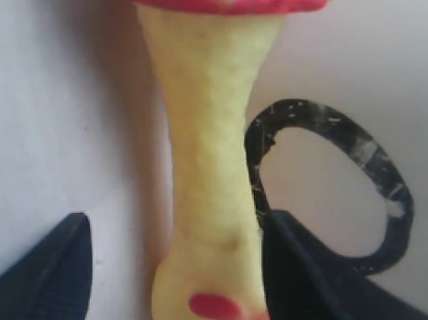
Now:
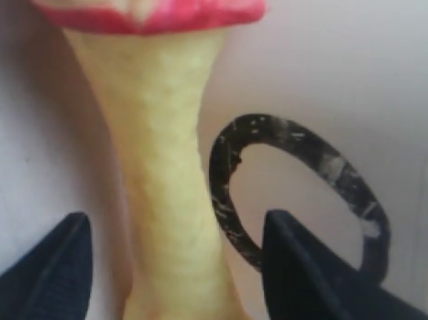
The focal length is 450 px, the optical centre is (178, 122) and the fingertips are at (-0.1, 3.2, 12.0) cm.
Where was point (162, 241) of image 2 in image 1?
[206, 209]
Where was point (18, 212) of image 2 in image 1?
[75, 176]
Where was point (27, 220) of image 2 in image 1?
[82, 184]
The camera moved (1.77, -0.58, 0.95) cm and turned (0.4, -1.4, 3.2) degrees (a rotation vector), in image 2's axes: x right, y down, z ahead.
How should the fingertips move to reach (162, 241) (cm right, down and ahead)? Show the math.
Same point in image 1: (206, 209)
Lens distortion: small
Without the rotation = (206, 209) rotated by (-0.4, 1.4, -3.2) degrees = (222, 210)
Shift in x = 222 − 162 = 60 px
Pixels from centre = 222 − 178 = 44 px
Depth = (focal length × move right − pixels from centre × move ahead) ÷ shift = (450 × 1.77 − 44 × 0.95) ÷ 60 = (796.5 − 41.8) ÷ 60 = 754.7 ÷ 60 = 12.6 cm
Right of the camera = (x − centre x) × depth ÷ focal length = (162 − 178) × 12.6 ÷ 450 = -0.4 cm
Down from the camera = (y − centre y) × depth ÷ focal length = (241 − 122) × 12.6 ÷ 450 = 3.3 cm
Offset = (right, down, depth) − fingertips = (-0.4, 3.3, 12.6) − (-0.1, 3.2, 12.0) = (-0.3, 0.1, 0.6) cm
Would the fingertips close on that exact spot? maybe
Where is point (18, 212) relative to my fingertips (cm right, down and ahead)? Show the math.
Same point in image 1: (75, 176)
Lens distortion: small
Without the rotation = (75, 176) rotated by (-0.4, 1.4, -3.2) degrees = (90, 184)
Shift in x = 90 − 18 = 72 px
Pixels from centre = 90 − 178 = -88 px
Depth = (focal length × move right − pixels from centre × move ahead) ÷ shift = (450 × 1.77 − (-88) × 0.95) ÷ 72 = (796.5 − (-83.6)) ÷ 72 = 880.1 ÷ 72 = 12.2 cm
Right of the camera = (x − centre x) × depth ÷ focal length = (18 − 178) × 12.2 ÷ 450 = -4.3 cm
Down from the camera = (y − centre y) × depth ÷ focal length = (212 − 122) × 12.2 ÷ 450 = 2.4 cm
Offset = (right, down, depth) − fingertips = (-4.3, 2.4, 12.2) − (-0.1, 3.2, 12.0) = (-4.2, -0.8, 0.2) cm
Would the fingertips close on that exact spot? maybe
